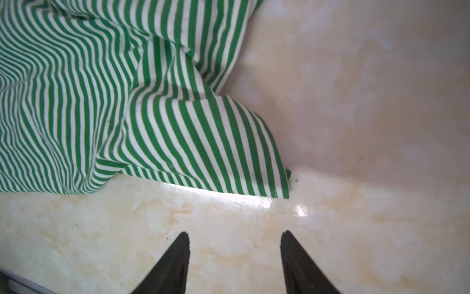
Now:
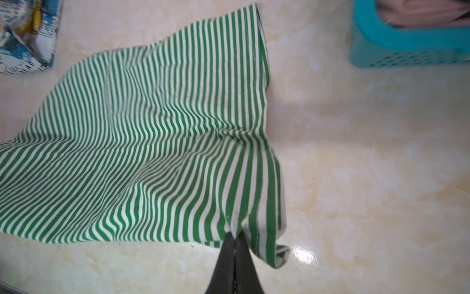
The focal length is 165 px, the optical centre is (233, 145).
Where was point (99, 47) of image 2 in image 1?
out of view
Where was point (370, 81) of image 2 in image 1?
out of view
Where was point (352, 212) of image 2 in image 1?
[417, 217]
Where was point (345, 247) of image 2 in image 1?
[390, 262]
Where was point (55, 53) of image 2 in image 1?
out of view
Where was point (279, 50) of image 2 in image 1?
out of view
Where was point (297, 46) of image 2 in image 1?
out of view
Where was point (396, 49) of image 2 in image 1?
out of view
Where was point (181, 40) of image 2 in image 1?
out of view
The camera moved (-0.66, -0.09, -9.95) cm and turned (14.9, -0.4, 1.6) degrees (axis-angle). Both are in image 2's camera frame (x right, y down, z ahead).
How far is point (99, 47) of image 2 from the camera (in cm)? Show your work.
Match in image 1: out of view, so can't triangulate
Depth by eye ~ 31.8 cm
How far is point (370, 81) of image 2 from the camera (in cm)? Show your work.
Match in image 1: out of view, so can't triangulate
Depth by eye ~ 20.8 cm
